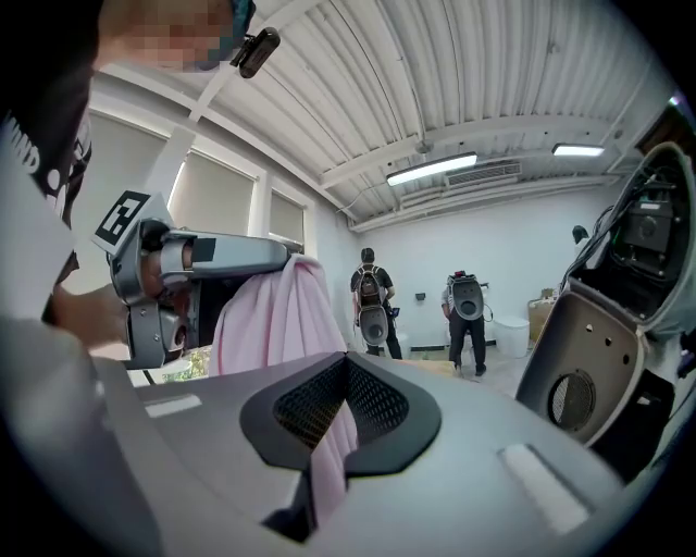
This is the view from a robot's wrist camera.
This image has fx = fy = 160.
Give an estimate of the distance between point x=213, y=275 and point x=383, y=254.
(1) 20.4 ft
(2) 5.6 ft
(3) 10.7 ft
(3)
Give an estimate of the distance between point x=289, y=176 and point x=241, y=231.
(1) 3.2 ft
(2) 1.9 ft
(1)
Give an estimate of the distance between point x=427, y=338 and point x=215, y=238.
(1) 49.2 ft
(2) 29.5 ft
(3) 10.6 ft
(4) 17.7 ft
(3)
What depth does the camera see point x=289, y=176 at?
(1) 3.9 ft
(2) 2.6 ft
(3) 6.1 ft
(3)
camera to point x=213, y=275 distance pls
0.3 ft
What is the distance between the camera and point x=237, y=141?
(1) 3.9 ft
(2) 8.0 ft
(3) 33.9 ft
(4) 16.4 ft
(1)
